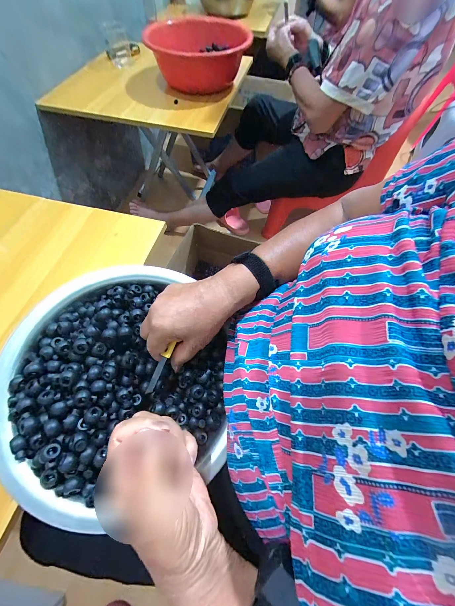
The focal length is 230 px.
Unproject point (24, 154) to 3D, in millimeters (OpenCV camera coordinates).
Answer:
(-637, -468, 724)

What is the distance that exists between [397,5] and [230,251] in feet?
2.159

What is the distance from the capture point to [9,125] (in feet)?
2.224

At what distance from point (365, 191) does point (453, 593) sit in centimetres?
33.8

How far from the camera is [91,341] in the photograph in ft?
0.914

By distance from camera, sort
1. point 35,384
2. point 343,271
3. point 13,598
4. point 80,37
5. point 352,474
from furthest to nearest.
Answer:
point 80,37 → point 13,598 → point 35,384 → point 343,271 → point 352,474

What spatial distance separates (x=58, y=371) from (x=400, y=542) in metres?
0.326

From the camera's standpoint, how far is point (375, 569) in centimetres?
11.1

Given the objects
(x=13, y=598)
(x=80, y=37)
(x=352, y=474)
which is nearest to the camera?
(x=352, y=474)

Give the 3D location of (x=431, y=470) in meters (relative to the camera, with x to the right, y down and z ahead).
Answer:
(0.095, 0.078, 0.108)

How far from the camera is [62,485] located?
23.5 cm

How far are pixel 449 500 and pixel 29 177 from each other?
1.144 meters

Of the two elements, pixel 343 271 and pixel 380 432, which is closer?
pixel 380 432

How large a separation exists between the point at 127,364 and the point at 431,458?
0.287 metres

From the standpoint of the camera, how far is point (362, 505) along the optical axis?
121mm

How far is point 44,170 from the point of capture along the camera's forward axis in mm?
774

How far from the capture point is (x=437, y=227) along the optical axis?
0.492 ft

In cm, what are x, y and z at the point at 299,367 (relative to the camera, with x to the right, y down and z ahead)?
(5.7, 5.0, 18.1)

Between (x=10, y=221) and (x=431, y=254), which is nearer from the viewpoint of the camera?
(x=431, y=254)

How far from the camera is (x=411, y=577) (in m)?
0.103

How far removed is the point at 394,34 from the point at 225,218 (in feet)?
2.585

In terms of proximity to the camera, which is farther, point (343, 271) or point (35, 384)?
point (35, 384)

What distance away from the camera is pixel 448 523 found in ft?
0.330
